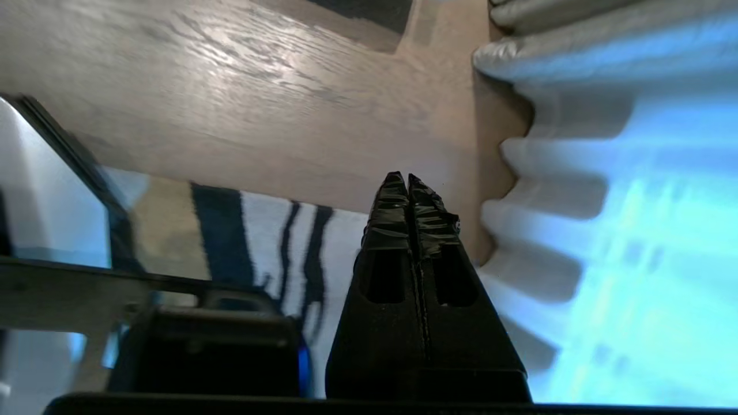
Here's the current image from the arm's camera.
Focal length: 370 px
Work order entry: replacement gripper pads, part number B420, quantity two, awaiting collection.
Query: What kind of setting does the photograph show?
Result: An indoor room
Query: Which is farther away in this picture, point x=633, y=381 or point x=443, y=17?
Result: point x=443, y=17
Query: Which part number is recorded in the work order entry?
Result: B420
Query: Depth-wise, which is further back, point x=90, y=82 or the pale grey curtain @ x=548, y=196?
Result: the pale grey curtain @ x=548, y=196
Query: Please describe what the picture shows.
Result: A black gripper is seen above a wooden floor, with a striped rug to the left and a long, light-coloured curtain to the right.
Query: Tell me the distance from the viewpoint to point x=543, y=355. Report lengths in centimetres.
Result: ~77.4 cm
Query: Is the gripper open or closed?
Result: The gripper is closed.
